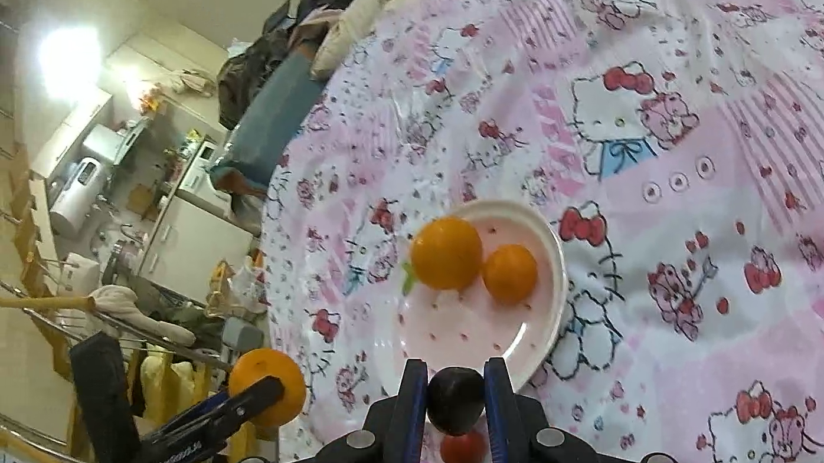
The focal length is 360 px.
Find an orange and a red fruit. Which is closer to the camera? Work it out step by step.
Orange: pixel (510, 272), depth ≈ 27.3 cm
Red fruit: pixel (464, 451), depth ≈ 24.4 cm
Depths: 24.4 < 27.3
Closer: red fruit
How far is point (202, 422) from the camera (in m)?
0.160
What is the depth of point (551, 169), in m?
0.305
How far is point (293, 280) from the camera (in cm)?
55.1
